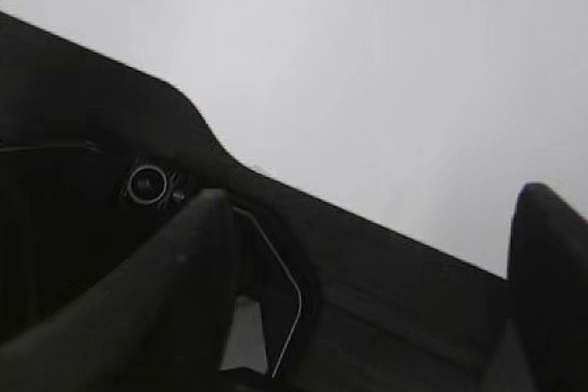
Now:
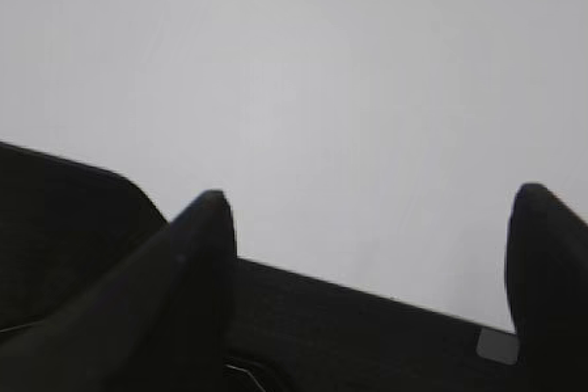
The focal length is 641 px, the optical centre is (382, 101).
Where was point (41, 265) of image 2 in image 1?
[61, 89]
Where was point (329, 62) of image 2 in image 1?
[386, 3]
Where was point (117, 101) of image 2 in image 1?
[175, 13]
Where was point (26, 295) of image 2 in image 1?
[47, 115]
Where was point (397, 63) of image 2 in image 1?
[453, 14]
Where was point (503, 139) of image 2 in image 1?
[543, 107]
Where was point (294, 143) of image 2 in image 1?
[342, 81]
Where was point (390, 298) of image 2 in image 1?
[414, 238]
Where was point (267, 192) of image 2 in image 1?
[313, 125]
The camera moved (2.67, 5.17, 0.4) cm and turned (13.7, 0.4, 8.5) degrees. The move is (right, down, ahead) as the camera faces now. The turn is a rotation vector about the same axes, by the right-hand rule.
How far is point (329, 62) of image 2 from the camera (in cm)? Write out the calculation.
Same point in image 1: (386, 3)
Lens distortion: small
Without the rotation = (386, 3) rotated by (-13.7, -0.4, -8.5) degrees = (378, 157)
Shift in y = 157 - 62 = 95 px
Pixels from centre = 157 - 101 = 56 px
Depth = (focal length × move down - pixels from centre × move ahead) / shift = (641 × 5.17 - 56 × 0.4) / 95 = (3313.97 - 22.4) / 95 = 3291.57 / 95 = 34.6 cm
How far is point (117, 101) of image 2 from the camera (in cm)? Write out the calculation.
Same point in image 1: (175, 13)
Lens distortion: small
Without the rotation = (175, 13) rotated by (-13.7, -0.4, -8.5) degrees = (170, 199)
Shift in y = 199 - 101 = 98 px
Pixels from centre = 199 - 101 = 98 px
Depth = (focal length × move down - pixels from centre × move ahead) / shift = (641 × 5.17 - 98 × 0.4) / 98 = (3313.97 - 39.2) / 98 = 3274.77 / 98 = 33.4 cm
